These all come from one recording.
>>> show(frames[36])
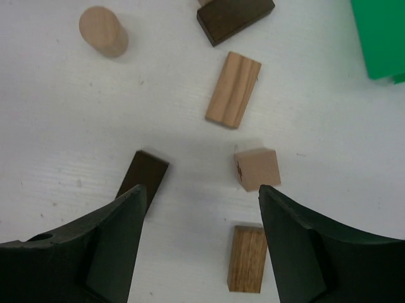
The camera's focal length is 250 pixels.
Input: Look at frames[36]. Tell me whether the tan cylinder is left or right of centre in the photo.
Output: left
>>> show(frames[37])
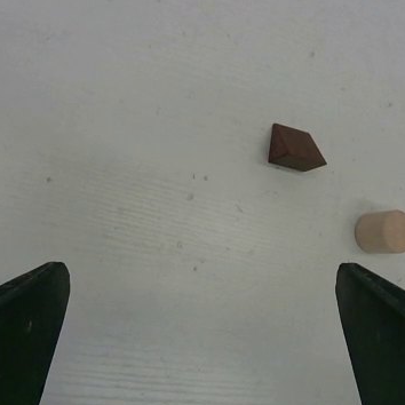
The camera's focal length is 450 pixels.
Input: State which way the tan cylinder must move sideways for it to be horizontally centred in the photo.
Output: left
